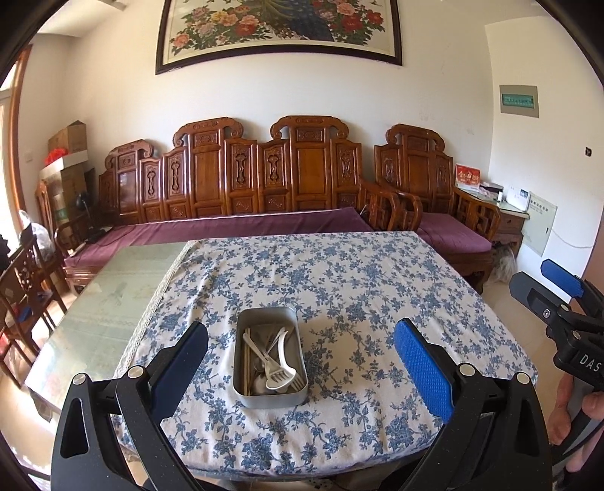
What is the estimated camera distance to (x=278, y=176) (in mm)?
1468

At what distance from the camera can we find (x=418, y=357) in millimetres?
86

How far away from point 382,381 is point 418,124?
5.836 feet

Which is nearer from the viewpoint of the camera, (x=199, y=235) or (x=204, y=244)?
(x=204, y=244)

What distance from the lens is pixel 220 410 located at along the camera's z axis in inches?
12.81

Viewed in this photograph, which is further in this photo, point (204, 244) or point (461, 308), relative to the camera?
point (204, 244)

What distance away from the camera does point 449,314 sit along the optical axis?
51.9 cm

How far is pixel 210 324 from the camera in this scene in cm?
51.0

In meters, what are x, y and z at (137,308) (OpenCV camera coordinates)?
(-0.474, 0.148, 0.535)

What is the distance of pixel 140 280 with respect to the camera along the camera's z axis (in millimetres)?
648

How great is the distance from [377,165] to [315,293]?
4.098 ft

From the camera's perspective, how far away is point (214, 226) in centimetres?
134.2

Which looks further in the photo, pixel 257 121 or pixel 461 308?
pixel 257 121

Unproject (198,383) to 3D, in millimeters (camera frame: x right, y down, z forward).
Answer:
(-198, 241, 366)

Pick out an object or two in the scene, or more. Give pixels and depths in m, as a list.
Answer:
- metal tray [269, 359]: 0.415 m
- tablecloth [359, 302]: 0.582 m
- white wall [302, 98]: 1.310 m

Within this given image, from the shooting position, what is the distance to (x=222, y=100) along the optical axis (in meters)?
1.266

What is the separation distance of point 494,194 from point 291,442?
2.179 meters

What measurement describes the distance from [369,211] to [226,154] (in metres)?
1.006
